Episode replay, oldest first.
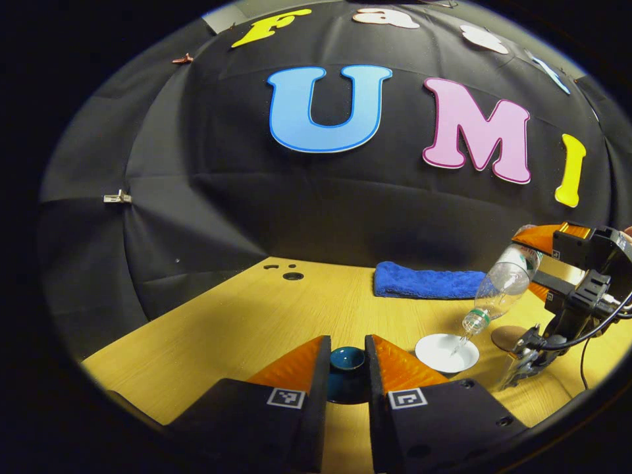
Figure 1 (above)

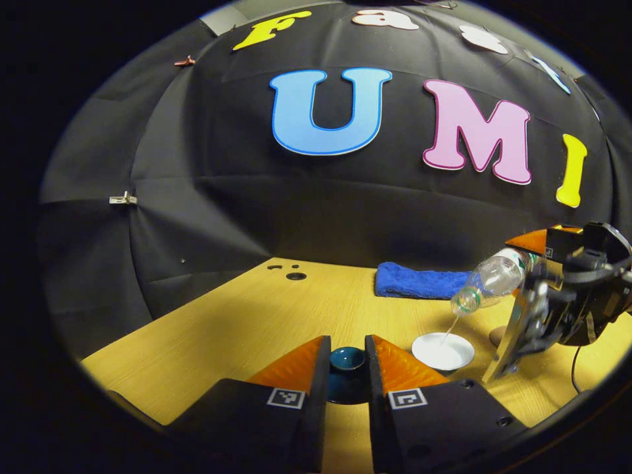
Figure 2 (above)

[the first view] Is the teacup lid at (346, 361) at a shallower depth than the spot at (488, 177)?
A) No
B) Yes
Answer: B
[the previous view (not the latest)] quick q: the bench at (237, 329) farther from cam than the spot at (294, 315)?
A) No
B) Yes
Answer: A
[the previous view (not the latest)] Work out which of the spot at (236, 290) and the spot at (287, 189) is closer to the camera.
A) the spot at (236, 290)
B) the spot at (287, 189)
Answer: A
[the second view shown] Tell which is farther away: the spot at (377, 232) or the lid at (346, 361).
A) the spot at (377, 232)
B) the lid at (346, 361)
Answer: A
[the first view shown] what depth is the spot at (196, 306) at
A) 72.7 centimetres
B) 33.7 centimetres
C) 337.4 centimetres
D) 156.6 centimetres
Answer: B
